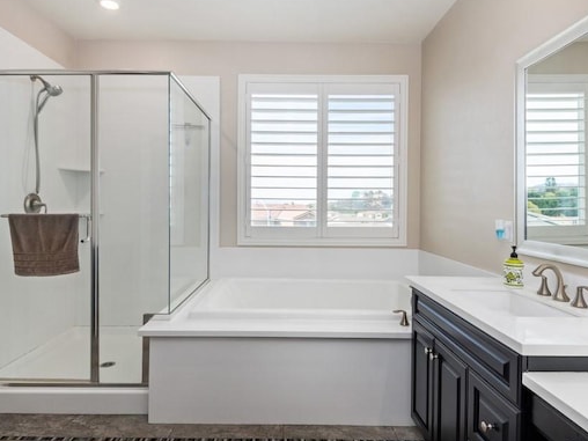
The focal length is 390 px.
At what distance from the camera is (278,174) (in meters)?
3.30

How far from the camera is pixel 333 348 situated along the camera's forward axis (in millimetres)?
2118

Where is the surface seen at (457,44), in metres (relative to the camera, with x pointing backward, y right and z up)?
(-2.63, 1.12, 1.21)

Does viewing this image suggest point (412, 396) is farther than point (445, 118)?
No

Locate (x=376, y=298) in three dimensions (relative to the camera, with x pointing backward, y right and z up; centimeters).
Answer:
(-318, 67, -63)

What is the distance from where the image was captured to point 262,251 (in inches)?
131

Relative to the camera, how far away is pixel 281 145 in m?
3.29

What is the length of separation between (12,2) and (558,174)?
3.41m

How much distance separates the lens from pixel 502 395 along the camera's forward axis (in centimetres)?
121

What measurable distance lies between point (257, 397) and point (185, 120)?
185 centimetres

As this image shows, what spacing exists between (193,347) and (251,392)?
40cm

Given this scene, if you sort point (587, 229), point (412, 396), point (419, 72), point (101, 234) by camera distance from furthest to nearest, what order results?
point (419, 72)
point (101, 234)
point (412, 396)
point (587, 229)

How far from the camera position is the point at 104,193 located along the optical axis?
2.75m

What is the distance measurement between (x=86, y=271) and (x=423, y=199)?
2691 millimetres

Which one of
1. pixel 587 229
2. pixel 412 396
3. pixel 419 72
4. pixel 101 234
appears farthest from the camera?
pixel 419 72

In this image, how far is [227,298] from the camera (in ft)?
9.95

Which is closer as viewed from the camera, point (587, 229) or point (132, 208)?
point (587, 229)

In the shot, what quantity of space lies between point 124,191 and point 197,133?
2.33 ft

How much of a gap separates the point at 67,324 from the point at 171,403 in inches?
55.8

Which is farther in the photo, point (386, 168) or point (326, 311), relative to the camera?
point (386, 168)

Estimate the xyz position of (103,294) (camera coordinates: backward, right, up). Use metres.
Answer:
(-2.71, -1.35, -0.52)

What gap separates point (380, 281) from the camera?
319 centimetres

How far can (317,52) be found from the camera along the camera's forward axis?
3.30 meters
